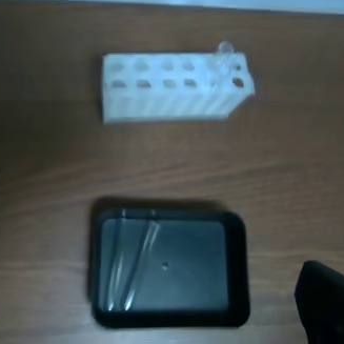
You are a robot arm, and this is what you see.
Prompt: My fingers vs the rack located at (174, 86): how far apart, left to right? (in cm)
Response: In the left-right direction, the rack located at (174, 86) is displaced from the claw by 3.3 centimetres right.

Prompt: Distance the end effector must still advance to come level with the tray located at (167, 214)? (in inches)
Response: Only counting the approach direction, the tray located at (167, 214) is forward of the fingertip plane by 11.8 inches.

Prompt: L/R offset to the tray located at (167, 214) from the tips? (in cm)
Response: The left/right displacement of the tray located at (167, 214) relative to the tool tip is 3.1 centimetres right.

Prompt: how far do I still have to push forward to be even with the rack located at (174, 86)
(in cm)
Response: Looking down the gripper's axis, the fingertips are behind the rack located at (174, 86) by 33.6 centimetres.

